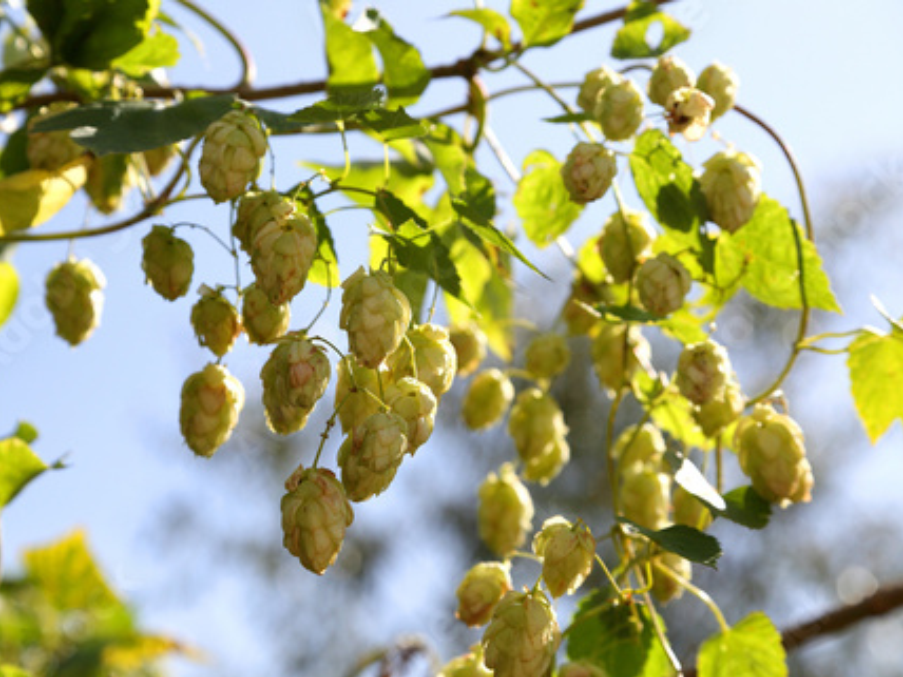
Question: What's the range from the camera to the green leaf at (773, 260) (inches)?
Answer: 26.8 in

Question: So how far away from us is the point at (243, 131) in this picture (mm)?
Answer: 563 mm

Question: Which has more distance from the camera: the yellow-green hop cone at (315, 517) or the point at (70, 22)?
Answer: The point at (70, 22)

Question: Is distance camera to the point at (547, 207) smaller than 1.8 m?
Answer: Yes

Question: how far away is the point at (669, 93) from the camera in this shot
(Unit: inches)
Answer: 26.2 in

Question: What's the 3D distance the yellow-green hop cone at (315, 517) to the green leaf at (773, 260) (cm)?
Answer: 23.3 cm

